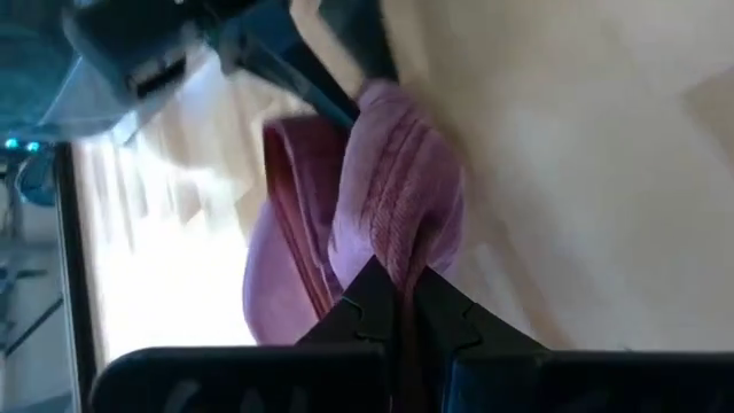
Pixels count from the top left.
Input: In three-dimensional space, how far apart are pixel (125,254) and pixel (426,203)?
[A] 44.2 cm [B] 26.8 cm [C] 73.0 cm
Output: A
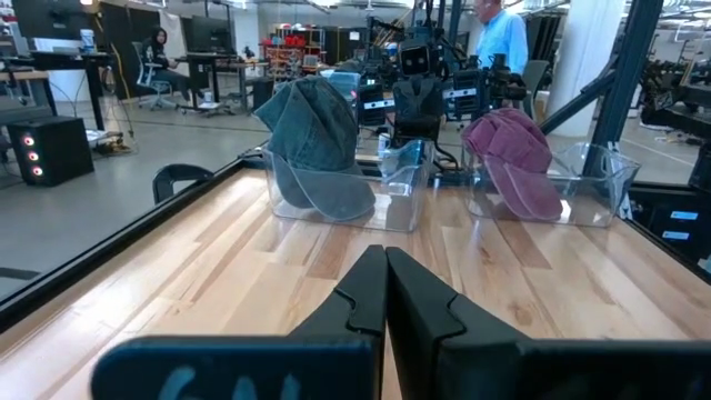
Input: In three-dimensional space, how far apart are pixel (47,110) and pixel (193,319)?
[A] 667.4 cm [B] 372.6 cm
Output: B
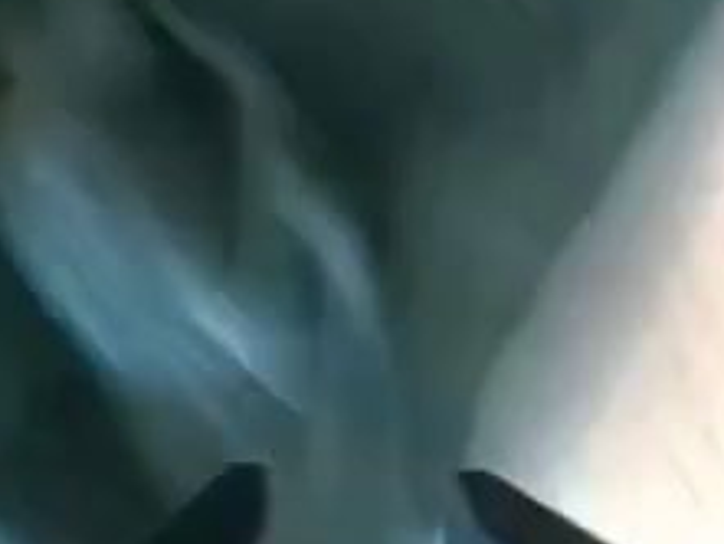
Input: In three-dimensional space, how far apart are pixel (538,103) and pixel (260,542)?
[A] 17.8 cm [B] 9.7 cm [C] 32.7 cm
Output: B
